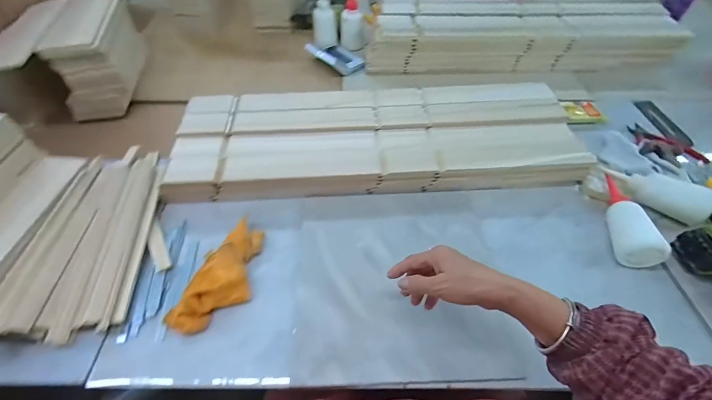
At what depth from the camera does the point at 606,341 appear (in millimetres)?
292

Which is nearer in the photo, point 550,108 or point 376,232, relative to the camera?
point 376,232

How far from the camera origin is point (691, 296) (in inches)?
18.86

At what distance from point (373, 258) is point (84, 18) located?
78.5 centimetres

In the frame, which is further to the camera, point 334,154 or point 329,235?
point 334,154

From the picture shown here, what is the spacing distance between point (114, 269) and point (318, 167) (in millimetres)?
352

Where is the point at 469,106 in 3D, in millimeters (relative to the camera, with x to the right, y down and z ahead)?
(225, -186, 659)

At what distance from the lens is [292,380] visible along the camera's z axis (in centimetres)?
42.2

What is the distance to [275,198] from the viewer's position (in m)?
0.601

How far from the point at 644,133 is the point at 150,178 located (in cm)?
97.8

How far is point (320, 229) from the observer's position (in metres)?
0.556

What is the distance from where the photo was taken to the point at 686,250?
0.496 meters

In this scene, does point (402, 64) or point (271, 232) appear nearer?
point (271, 232)

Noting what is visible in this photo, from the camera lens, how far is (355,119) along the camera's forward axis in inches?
25.79

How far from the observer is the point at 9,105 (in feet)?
2.285

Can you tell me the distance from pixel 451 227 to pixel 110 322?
0.523 metres

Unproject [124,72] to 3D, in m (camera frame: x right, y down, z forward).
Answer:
(-0.522, -0.288, 0.748)

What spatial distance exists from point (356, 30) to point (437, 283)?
0.765 meters

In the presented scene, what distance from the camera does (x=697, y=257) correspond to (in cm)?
48.5

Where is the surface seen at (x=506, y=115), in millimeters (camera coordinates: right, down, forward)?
(299, -168, 662)

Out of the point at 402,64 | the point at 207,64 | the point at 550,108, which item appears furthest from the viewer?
the point at 207,64

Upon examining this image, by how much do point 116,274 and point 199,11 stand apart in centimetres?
77.8

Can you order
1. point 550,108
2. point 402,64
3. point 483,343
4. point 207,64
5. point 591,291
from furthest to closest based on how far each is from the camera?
1. point 207,64
2. point 402,64
3. point 550,108
4. point 591,291
5. point 483,343
